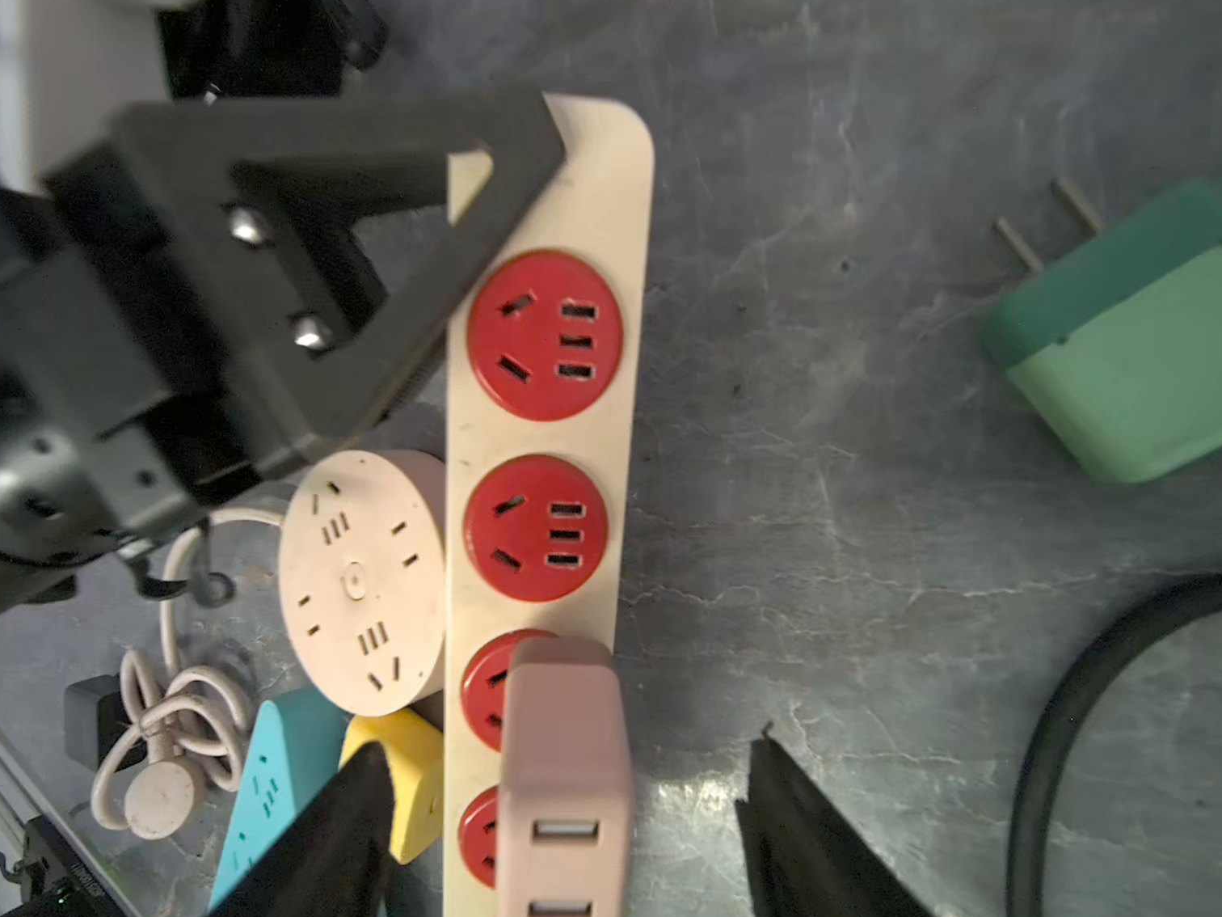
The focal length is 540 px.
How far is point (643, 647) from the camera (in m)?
0.192
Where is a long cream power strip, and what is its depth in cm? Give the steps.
Pixel: (588, 220)
Edge pixels: (446, 526), (621, 540)
Size in the image = sqrt((621 - 446)^2 + (540 - 526)^2) = 176 px
Actual size ≈ 4.1 cm
Depth = focal length * actual size / size in the image = 540 * 4.1 / 176 = 12.6 cm
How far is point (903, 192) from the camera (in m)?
0.154
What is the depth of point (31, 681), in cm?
46.9
